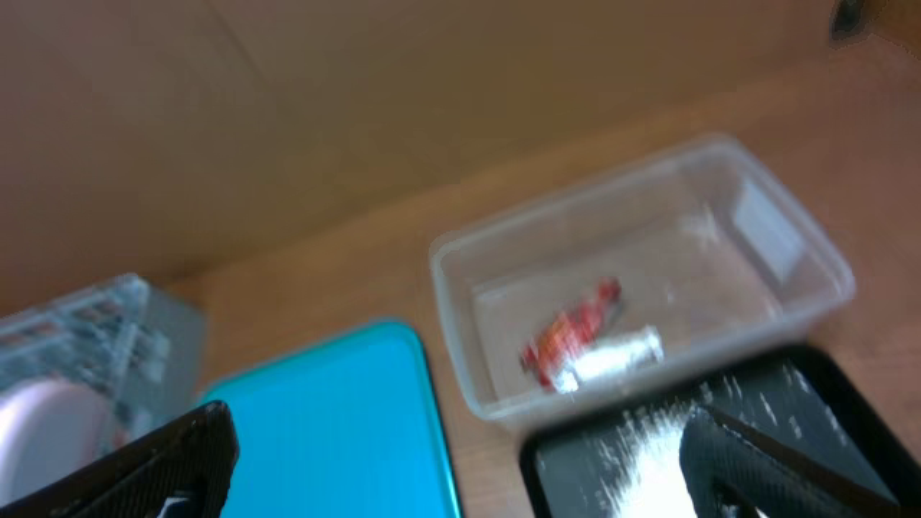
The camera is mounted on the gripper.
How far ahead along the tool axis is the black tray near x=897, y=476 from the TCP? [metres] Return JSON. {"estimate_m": 0.182}
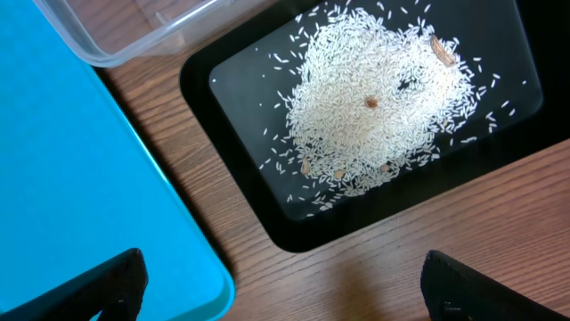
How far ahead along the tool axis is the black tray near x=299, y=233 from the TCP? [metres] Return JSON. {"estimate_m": 0.158}
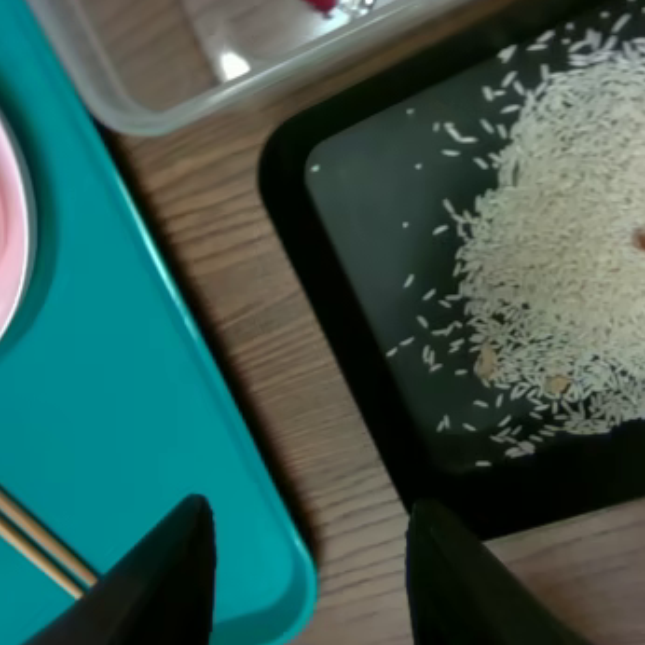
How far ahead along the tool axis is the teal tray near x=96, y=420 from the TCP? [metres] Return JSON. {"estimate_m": 0.193}
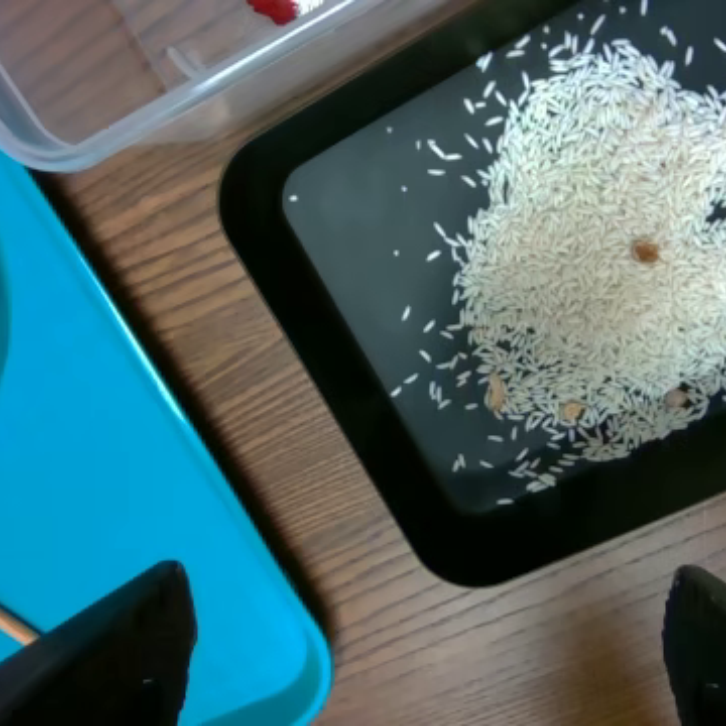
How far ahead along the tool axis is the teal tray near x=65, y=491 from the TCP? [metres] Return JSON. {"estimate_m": 0.178}
